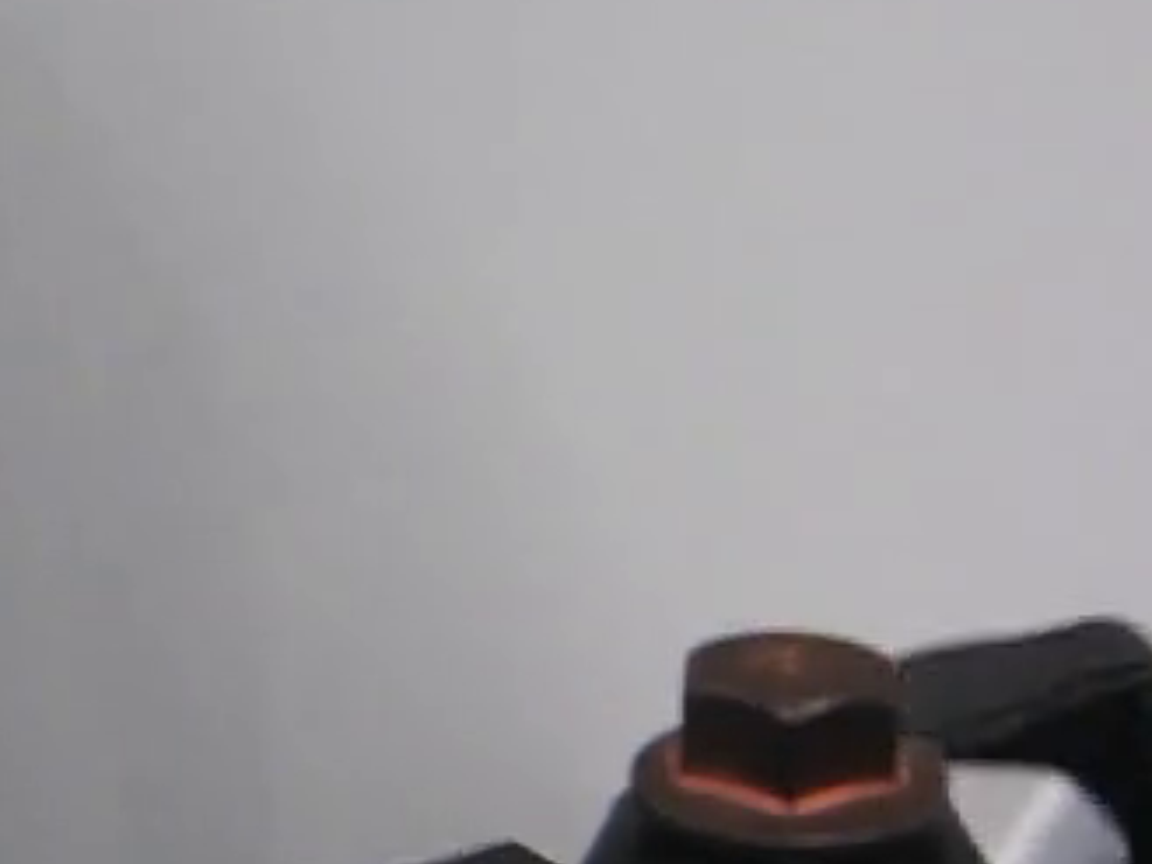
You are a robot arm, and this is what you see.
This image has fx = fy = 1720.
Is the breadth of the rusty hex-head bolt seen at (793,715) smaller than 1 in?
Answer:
Yes.
